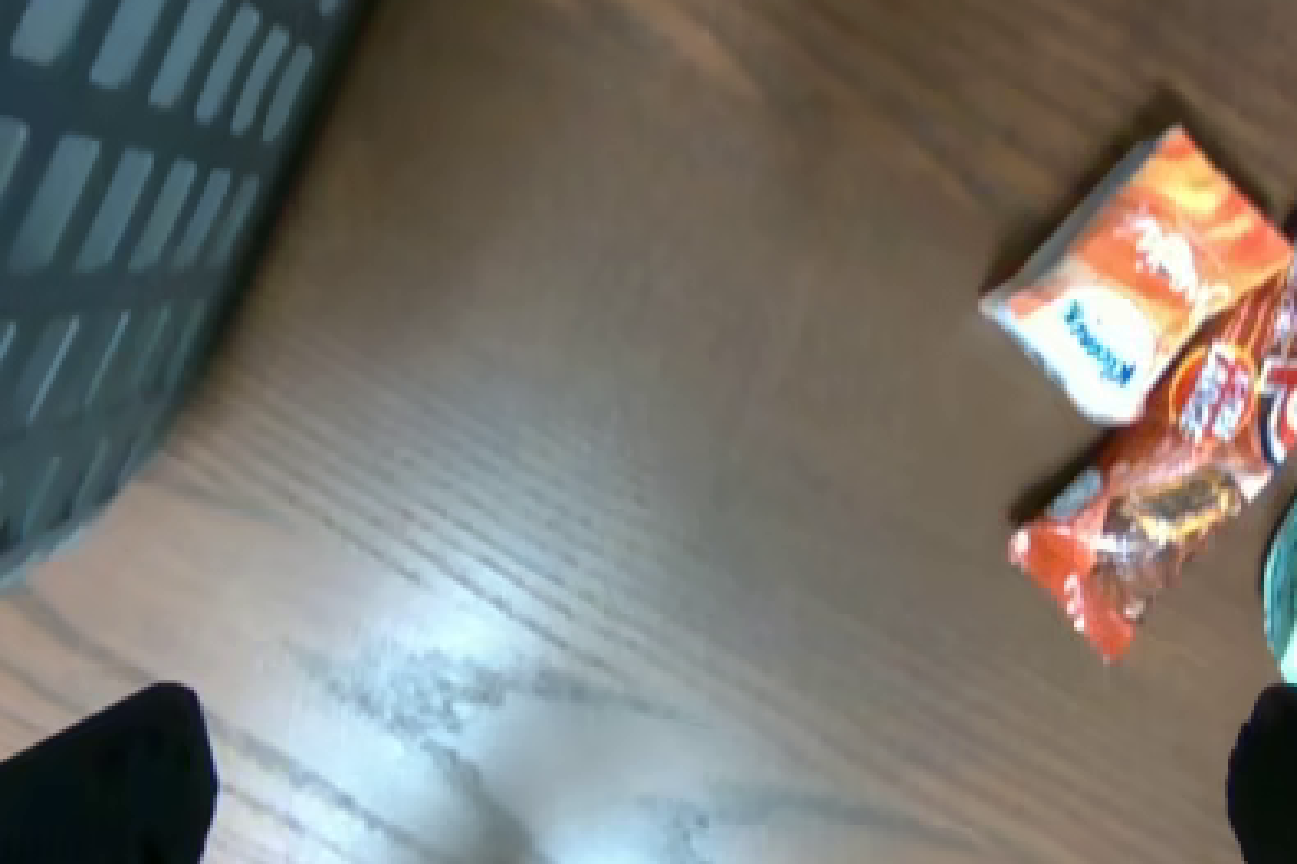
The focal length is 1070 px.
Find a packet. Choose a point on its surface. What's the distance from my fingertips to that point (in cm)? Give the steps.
Where the fingertips would meet: at (704, 744), depth ≈ 9.5 cm
Packet: at (1164, 248), depth ≈ 29.8 cm
Ahead = object depth - fingertip depth = 29.8 - 9.5 = 20.3 cm
Right of the fingertips ≈ 12.7 cm
Down from the fingertips ≈ -6.7 cm
Total distance = sqrt(ahead^2 + right^2 + down^2) = sqrt(20.3^2 + 12.7^2 + (-6.7)^2) = 24.9 cm
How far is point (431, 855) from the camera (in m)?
0.34
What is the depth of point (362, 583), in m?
0.34
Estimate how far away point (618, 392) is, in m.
0.34
